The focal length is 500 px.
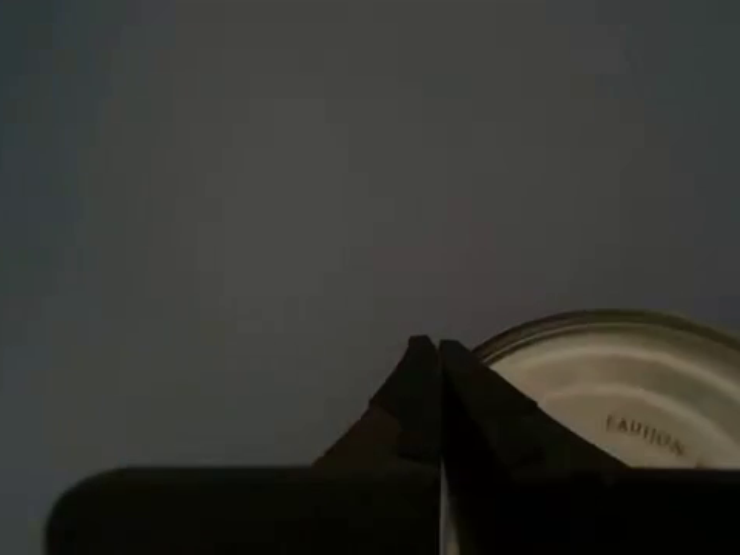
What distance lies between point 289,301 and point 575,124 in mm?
102

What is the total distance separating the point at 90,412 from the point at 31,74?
137mm

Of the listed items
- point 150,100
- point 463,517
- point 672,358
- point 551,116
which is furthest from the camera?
point 150,100

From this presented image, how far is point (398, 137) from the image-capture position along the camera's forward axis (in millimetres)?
159

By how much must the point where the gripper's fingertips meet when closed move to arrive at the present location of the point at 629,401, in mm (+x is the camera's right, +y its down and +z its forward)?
(51, 12, 17)

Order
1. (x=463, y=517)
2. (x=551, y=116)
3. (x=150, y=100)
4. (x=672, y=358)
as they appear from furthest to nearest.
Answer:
(x=150, y=100) → (x=551, y=116) → (x=672, y=358) → (x=463, y=517)

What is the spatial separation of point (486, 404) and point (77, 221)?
0.163m

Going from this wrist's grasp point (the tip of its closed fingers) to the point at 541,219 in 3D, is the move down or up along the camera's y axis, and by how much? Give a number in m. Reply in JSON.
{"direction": "up", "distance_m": 0.037}

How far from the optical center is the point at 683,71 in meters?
0.142

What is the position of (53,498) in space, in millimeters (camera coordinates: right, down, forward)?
(-95, 67, 155)

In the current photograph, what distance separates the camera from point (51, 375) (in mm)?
166

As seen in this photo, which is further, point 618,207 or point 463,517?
point 618,207

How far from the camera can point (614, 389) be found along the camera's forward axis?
0.415ft

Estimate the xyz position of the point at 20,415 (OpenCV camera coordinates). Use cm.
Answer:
(-11.1, 4.4, 16.5)

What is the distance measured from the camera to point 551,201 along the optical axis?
142 millimetres

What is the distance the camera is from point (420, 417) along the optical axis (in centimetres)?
7.1

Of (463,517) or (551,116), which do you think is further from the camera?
(551,116)

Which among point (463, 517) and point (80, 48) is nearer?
point (463, 517)

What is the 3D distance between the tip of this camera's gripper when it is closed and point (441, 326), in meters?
0.033

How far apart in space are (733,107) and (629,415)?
0.307 feet

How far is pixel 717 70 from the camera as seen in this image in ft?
0.460

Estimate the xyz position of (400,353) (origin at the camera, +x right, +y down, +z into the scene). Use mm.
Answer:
(9, 22, 141)

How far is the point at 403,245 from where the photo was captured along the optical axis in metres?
0.149

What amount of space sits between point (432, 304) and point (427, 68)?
7.9 cm

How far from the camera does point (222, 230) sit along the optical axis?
165mm

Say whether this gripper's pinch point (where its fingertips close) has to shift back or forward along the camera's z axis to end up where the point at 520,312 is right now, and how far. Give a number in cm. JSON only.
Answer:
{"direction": "forward", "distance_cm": 2.8}

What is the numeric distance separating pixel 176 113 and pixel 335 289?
0.090 metres
